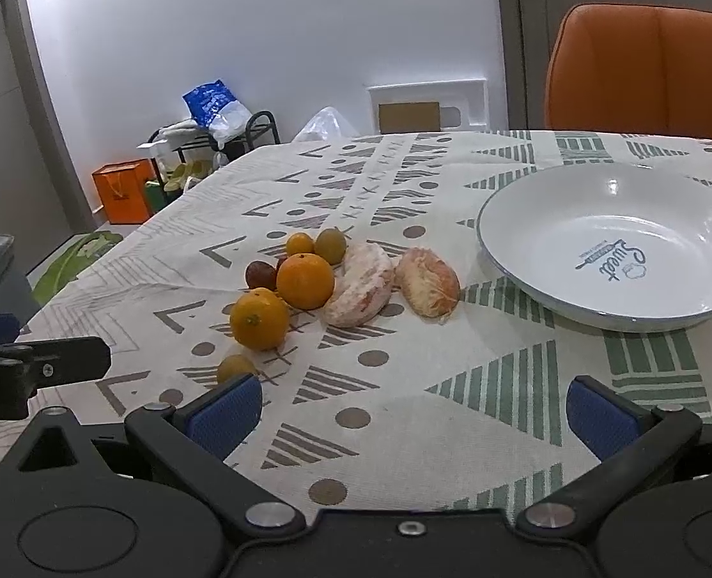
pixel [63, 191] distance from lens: 2.42 metres
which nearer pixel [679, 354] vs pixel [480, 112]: pixel [679, 354]
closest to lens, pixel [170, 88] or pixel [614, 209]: pixel [614, 209]
